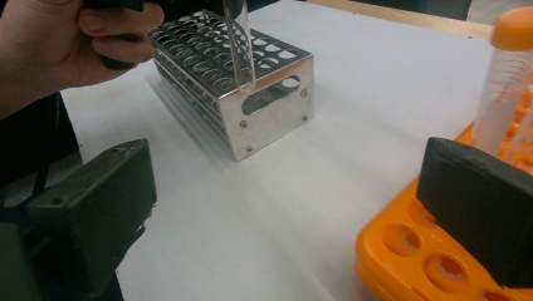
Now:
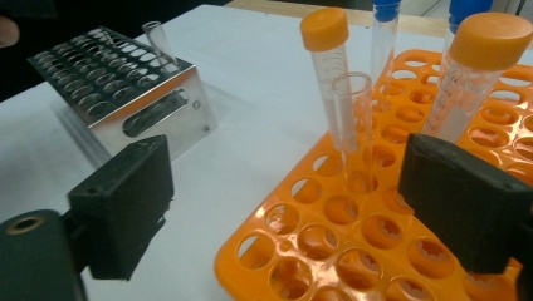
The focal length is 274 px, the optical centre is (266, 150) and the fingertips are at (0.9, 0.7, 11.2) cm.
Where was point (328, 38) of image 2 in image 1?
[526, 39]
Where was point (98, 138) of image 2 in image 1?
[221, 111]
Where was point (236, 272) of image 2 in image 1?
[385, 255]
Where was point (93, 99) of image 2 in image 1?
[215, 74]
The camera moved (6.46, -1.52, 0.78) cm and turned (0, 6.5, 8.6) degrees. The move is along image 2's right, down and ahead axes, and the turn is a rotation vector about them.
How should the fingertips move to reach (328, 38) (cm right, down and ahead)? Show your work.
Same point in image 1: (526, 39)
Lens distortion: small
Without the rotation = (526, 39) rotated by (0, -6.5, -8.6) degrees = (456, 17)
Disparity in x = 456 - 328 = 128 px
Pixels from centre = 456 - 266 = 190 px
Depth = (focal length * move right - pixels from centre * move ahead) / disparity = (274 * 6.46 - 190 * 0.78) / 128 = (1770.04 - 148.2) / 128 = 1621.84 / 128 = 12.7 cm
Right of the camera = (x - centre x) * depth / focal length = (328 - 266) * 12.7 / 274 = 2.9 cm
Down from the camera = (y - centre y) * depth / focal length = (38 - 150) * 12.7 / 274 = -5.2 cm
Offset = (right, down, depth) - fingertips = (2.9, -5.2, 12.7) - (0.9, 0.7, 11.2) = (2.0, -5.9, 1.5) cm
Between the fingers? no
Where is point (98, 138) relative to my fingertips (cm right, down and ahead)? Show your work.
Same point in image 1: (221, 111)
Lens distortion: small
Without the rotation = (221, 111) rotated by (0, -6.5, -8.6) degrees = (183, 120)
Disparity in x = 183 - 98 = 85 px
Pixels from centre = 183 - 266 = -83 px
Depth = (focal length * move right - pixels from centre * move ahead) / disparity = (274 * 6.46 - (-83) * 0.78) / 85 = (1770.04 - (-64.74)) / 85 = 1834.78 / 85 = 21.6 cm
Right of the camera = (x - centre x) * depth / focal length = (98 - 266) * 21.6 / 274 = -13.2 cm
Down from the camera = (y - centre y) * depth / focal length = (138 - 150) * 21.6 / 274 = -0.9 cm
Offset = (right, down, depth) - fingertips = (-13.2, -0.9, 21.6) - (0.9, 0.7, 11.2) = (-14.1, -1.6, 10.4) cm
Between the fingers? no
